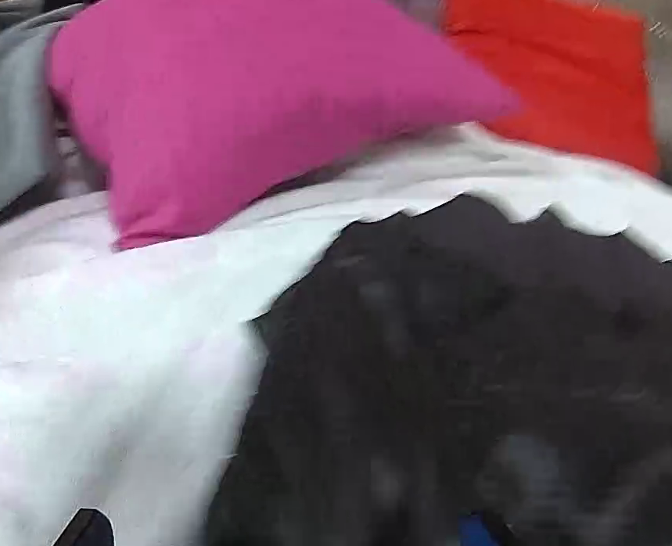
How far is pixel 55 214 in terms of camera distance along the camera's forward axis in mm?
396

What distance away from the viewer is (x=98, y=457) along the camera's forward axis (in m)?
0.193

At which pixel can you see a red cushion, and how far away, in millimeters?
[556,57], 698 millimeters

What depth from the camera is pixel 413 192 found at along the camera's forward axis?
1.437 ft

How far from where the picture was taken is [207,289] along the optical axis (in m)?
0.299

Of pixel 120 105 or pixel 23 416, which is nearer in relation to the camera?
pixel 23 416

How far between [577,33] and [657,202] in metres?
0.367

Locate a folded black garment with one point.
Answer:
[556, 440]

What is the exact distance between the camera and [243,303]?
0.290 m

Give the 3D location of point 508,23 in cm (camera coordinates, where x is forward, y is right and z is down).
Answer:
(72.0, 30.3, -44.7)

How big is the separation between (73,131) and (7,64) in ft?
0.494

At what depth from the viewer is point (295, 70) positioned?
0.365 m

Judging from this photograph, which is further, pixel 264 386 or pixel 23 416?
pixel 23 416

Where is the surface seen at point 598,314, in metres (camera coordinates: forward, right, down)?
(0.218, 0.134, 0.014)

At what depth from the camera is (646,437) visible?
144 millimetres

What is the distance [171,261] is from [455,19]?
703 mm

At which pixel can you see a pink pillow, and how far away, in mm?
(245,80), 353 mm

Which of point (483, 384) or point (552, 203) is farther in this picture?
point (552, 203)

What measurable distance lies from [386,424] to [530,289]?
12.4 cm

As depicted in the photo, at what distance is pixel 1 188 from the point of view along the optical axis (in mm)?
360
